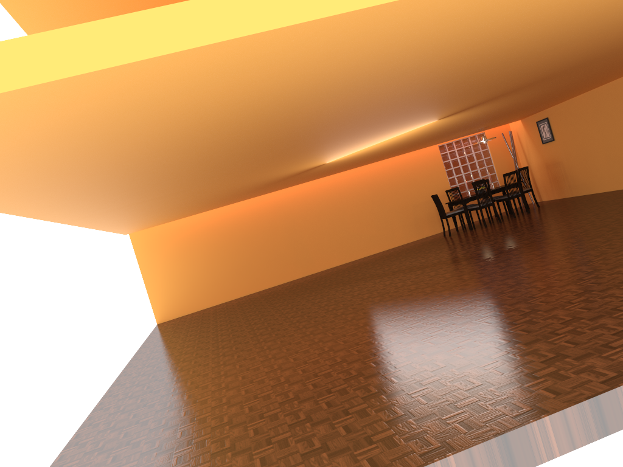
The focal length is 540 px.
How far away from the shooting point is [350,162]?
8.71 m

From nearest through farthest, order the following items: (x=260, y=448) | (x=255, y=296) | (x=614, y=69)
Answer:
1. (x=260, y=448)
2. (x=614, y=69)
3. (x=255, y=296)

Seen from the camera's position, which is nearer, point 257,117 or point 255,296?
point 257,117

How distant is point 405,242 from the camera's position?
35.6 feet

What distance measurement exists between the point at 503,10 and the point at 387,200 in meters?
8.22

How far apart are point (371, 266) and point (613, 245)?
4334 millimetres

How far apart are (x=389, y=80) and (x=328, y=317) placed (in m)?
2.84

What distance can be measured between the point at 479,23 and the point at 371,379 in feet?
6.72

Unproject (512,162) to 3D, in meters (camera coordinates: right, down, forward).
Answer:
(4.22, -1.50, 11.33)

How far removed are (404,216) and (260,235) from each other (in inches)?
115

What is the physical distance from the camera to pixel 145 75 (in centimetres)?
204

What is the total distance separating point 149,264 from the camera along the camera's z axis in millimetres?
9950

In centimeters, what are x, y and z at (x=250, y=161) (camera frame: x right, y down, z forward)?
(-58, -69, 514)

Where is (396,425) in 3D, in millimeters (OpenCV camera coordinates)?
(388, 874, 2449)

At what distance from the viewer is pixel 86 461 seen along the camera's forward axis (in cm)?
328

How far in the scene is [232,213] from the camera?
10250 mm

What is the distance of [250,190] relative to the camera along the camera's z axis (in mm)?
8274

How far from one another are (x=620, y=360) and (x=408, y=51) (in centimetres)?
182

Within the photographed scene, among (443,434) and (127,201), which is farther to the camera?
(127,201)

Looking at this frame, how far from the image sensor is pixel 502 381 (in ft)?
8.49

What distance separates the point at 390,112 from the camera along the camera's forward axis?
4.77 meters

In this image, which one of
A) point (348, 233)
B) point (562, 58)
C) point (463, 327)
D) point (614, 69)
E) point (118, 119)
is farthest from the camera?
point (348, 233)
